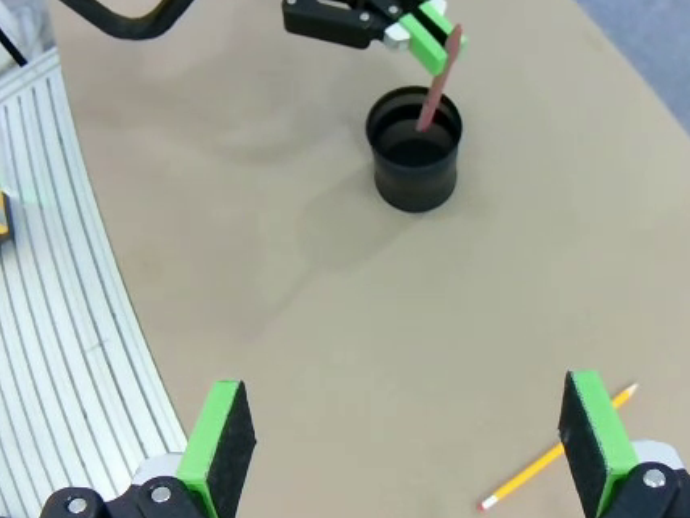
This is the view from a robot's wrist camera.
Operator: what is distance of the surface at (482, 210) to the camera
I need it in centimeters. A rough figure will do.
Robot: 56 cm
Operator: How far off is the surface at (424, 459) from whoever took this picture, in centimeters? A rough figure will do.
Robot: 50 cm
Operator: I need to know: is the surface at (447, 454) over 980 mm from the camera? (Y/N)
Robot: N
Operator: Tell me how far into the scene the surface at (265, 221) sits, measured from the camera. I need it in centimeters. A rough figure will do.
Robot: 58 cm
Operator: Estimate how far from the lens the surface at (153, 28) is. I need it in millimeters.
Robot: 432 mm
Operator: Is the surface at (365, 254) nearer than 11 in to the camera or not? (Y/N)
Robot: N
